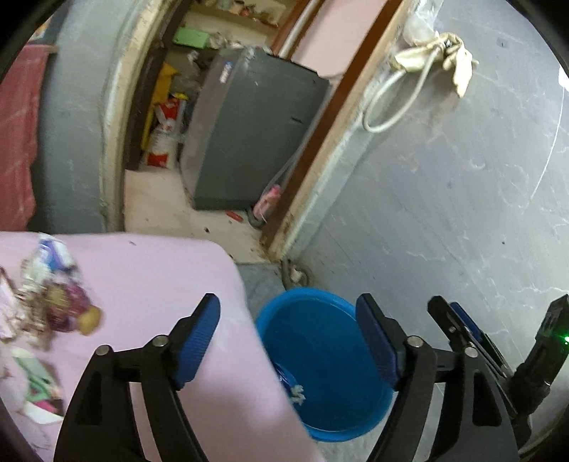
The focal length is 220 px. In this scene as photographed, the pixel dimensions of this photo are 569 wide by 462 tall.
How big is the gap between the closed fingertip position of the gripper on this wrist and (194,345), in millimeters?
65

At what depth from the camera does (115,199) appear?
1.679 ft

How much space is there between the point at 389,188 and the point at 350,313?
19.42 inches

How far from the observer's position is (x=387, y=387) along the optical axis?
27.9 cm

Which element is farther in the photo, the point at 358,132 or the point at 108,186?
the point at 358,132

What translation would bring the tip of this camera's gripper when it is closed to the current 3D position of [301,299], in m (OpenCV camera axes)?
(0.027, 0.067, 0.234)

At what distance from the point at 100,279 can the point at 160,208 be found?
981 millimetres

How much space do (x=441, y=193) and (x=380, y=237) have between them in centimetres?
26.9

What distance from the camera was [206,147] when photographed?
880 millimetres

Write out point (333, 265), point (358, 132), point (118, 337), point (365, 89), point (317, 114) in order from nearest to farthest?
1. point (118, 337)
2. point (365, 89)
3. point (358, 132)
4. point (333, 265)
5. point (317, 114)

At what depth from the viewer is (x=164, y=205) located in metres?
1.003

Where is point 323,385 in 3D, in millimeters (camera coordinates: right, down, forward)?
(89, 348, 429)

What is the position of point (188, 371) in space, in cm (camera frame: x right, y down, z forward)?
(-3.9, 5.3, 6.9)

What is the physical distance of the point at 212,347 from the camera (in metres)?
0.149

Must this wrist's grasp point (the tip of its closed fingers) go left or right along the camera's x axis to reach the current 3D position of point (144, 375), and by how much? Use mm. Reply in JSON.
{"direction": "left", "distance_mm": 48}

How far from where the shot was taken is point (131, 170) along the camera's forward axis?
1.084m

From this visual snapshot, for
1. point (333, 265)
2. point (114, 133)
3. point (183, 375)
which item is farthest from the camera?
point (333, 265)

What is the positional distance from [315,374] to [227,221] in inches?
34.78

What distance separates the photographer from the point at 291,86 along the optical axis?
826mm

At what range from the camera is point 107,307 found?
127 millimetres

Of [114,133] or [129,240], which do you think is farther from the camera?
[114,133]

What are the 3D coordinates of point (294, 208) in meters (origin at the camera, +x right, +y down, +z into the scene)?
(0.039, -0.130, 0.895)

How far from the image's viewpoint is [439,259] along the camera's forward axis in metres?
0.535

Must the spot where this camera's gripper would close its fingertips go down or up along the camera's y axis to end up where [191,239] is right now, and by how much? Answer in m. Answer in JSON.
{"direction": "up", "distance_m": 0.034}

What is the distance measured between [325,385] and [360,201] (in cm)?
64.1

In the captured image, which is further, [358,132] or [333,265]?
[333,265]

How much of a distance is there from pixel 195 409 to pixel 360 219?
789 millimetres
